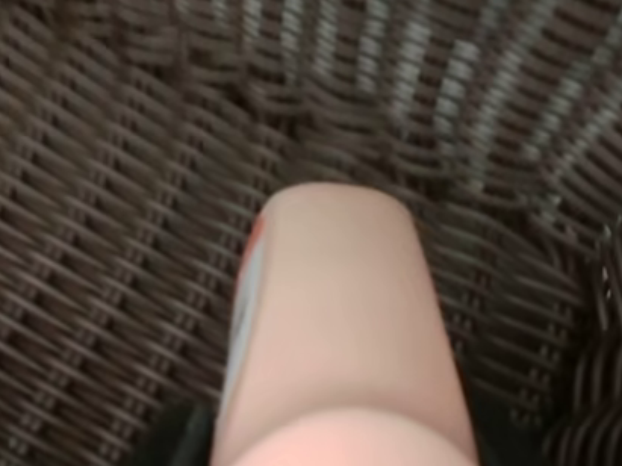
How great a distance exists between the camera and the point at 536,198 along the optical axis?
23.0cm

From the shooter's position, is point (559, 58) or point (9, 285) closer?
point (559, 58)

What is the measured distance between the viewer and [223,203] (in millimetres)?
239

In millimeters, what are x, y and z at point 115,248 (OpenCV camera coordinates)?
(-50, 4, 235)

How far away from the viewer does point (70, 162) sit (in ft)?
0.797

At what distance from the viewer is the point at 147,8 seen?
9.63 inches

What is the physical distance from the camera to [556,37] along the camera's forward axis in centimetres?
19.5

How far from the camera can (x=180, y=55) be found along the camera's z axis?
24.8cm

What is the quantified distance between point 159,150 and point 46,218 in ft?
0.112

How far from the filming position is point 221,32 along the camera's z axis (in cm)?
24.1

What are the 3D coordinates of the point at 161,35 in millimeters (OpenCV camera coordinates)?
(-40, -53, 248)

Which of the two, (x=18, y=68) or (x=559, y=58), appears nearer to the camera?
(x=559, y=58)

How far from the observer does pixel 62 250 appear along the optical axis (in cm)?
23.5

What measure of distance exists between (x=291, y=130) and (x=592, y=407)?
10.2cm

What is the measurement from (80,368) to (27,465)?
0.025 metres

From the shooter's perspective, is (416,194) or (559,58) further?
(416,194)

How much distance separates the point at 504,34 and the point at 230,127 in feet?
0.260

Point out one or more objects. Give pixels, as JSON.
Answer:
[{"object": "pink bottle", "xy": [330, 330]}]
